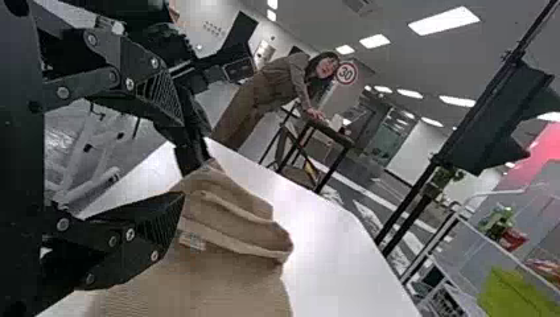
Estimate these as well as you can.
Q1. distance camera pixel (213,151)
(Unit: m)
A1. Estimated at 0.727 m.

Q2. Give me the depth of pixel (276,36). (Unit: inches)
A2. Estimated at 300.7 in.

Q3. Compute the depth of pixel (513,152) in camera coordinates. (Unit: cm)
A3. Looks like 180.4 cm.

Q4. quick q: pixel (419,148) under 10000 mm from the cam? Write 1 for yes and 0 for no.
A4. 1

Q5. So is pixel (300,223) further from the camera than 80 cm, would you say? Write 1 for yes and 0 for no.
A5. 0

